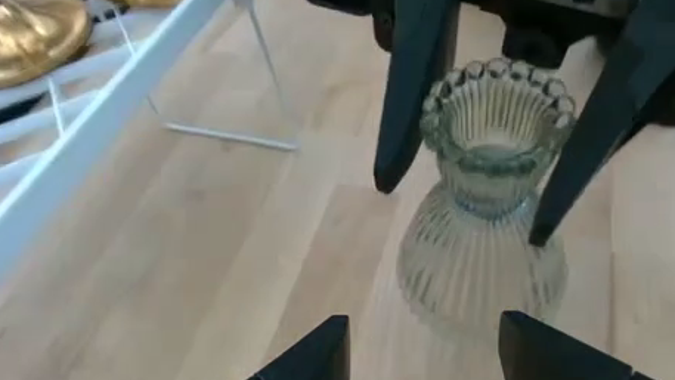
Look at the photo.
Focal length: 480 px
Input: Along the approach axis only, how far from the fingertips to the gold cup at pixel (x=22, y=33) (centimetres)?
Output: Approximately 11.8 centimetres.
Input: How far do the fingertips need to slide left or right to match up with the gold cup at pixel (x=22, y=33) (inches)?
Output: I'd say 6.2 inches to the left.
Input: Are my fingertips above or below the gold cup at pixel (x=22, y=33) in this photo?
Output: The fingertips appear below the gold cup at pixel (x=22, y=33) in the photo.
